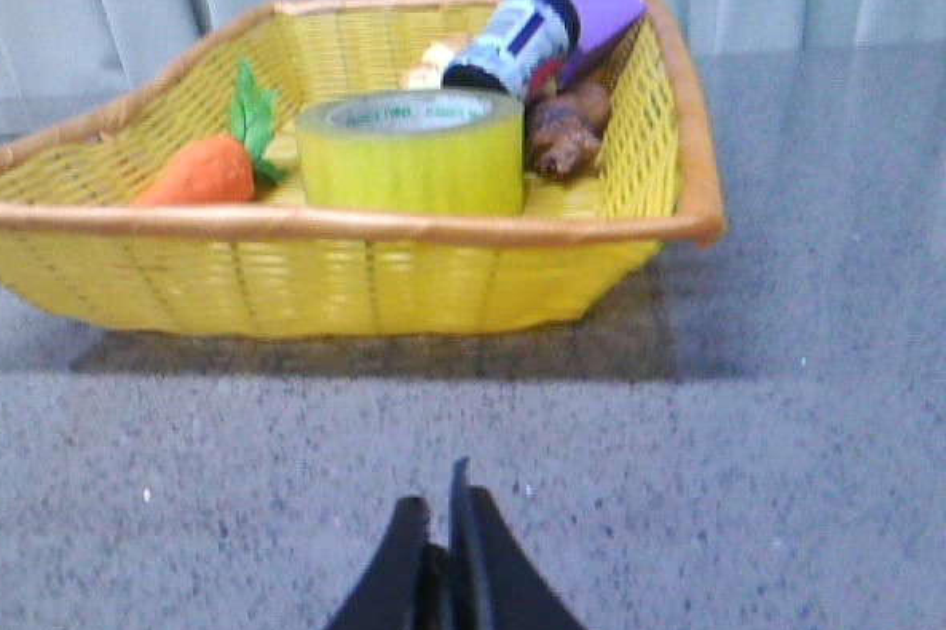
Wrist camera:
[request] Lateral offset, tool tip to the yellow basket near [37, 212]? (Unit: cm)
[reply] 13.3 centimeters to the left
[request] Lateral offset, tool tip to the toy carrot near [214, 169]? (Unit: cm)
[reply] 11.3 centimeters to the left
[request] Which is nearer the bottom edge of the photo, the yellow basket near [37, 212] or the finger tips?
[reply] the finger tips
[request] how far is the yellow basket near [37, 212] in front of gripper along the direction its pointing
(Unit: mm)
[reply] 158 millimeters
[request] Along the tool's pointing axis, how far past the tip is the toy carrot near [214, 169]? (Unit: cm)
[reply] 29.9 centimeters
